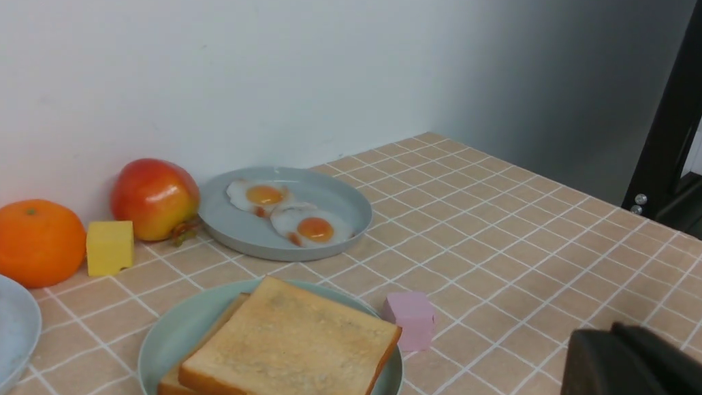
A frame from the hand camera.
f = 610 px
### Need depth of the spot at pixel [448, 251] from the camera.
27.8 inches

### Need depth of the spot at pixel [410, 282] from the camera.
24.9 inches

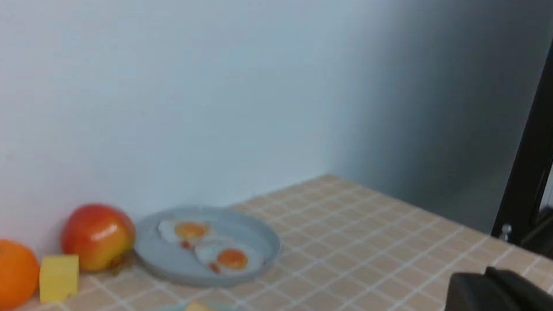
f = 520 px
### Need depth of the spot at pixel [39, 36] from the camera.
20.6 inches

### Need depth of the spot at pixel [188, 8] from the camera.
25.5 inches

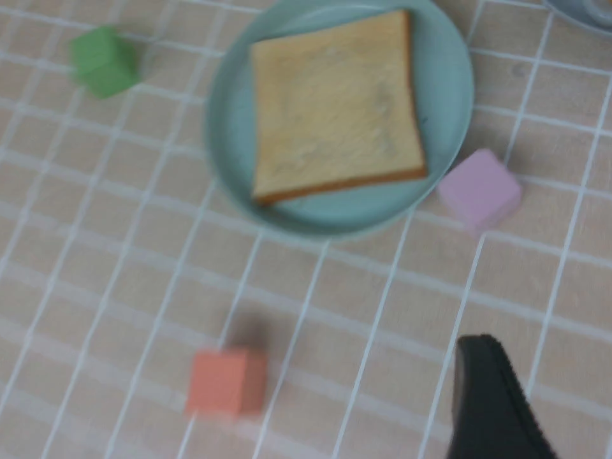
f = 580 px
### Need depth of the spot at pixel [199, 271] from the camera.
16.2 inches

### Need depth of the spot at pixel [121, 229] from the camera.
17.3 inches

